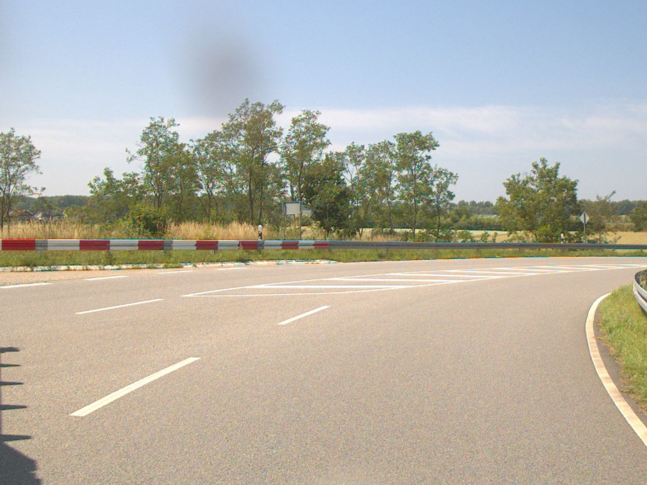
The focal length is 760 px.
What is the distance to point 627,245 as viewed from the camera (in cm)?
4887

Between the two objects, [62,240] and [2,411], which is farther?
[62,240]

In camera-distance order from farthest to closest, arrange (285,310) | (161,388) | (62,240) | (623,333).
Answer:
(62,240) > (285,310) > (623,333) > (161,388)

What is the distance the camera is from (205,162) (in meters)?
38.8

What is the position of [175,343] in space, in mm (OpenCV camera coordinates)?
(-1908, 1245, 10001)

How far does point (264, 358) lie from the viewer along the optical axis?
9.18 m

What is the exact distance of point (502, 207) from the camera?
58.2 m

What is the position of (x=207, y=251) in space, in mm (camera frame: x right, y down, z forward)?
(-4085, 325, 27254)

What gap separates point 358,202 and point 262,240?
420 inches

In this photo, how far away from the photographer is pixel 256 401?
22.8 feet

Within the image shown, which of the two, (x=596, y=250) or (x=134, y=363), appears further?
(x=596, y=250)

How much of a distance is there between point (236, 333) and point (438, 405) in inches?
188

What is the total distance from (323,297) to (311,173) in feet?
68.4

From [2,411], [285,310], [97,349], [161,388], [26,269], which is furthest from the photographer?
[26,269]

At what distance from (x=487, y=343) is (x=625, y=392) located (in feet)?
10.8

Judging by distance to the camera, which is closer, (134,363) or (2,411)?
(2,411)

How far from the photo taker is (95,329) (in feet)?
36.8

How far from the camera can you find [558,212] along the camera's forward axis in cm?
5523

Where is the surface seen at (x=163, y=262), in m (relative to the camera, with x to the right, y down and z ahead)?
(-5.22, 0.61, 25.31)

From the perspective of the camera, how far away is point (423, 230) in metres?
43.5

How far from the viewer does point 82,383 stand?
7.36m

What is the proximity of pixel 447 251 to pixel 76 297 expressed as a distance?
26.4 m

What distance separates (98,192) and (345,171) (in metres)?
13.2
